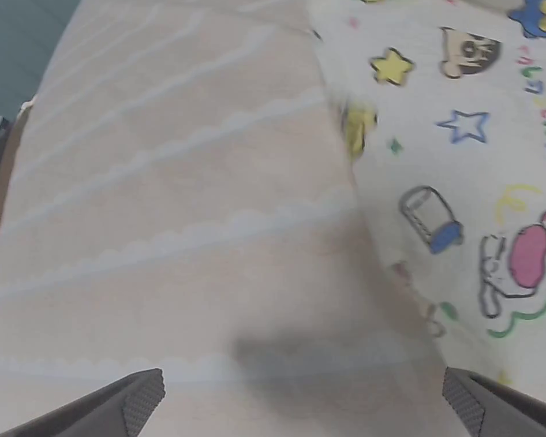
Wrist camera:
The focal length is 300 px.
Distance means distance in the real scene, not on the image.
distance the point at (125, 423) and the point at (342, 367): 94 mm.
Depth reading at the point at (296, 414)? 127 mm.
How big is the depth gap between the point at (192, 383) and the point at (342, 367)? 24 mm.
